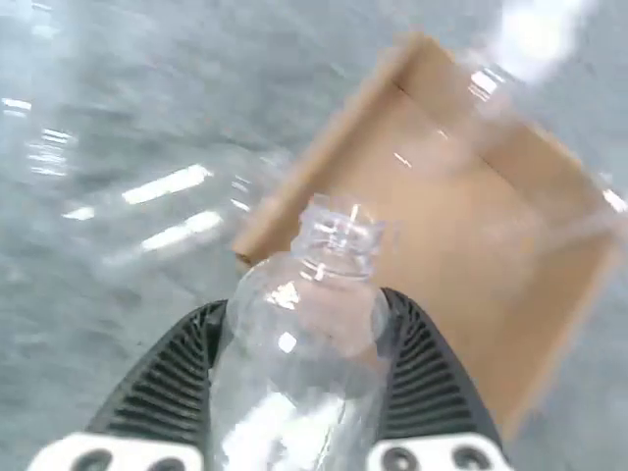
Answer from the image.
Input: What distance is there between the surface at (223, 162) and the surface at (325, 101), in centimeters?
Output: 7.6
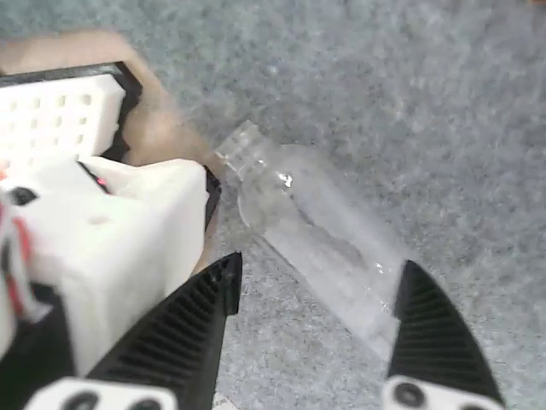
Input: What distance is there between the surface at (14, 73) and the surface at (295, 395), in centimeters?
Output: 21.8
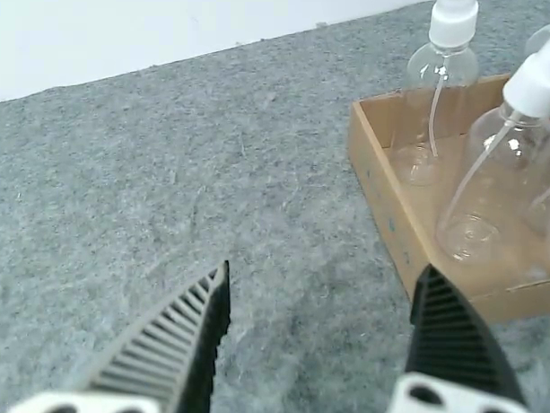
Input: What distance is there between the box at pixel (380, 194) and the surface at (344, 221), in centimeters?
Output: 3.8
